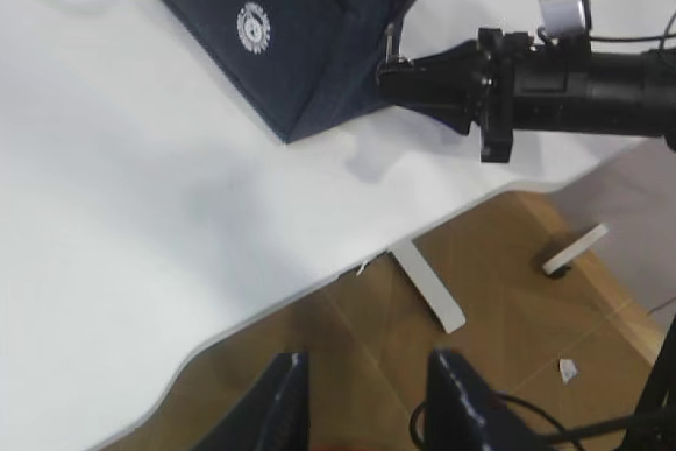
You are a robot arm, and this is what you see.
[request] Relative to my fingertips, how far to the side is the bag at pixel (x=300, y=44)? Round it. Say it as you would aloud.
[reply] Left by five centimetres
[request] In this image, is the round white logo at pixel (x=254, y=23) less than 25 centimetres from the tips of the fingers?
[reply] No
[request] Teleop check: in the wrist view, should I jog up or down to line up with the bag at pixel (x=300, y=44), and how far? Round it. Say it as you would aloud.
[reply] Up by six centimetres
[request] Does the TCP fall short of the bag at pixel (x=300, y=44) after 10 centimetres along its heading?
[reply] Yes
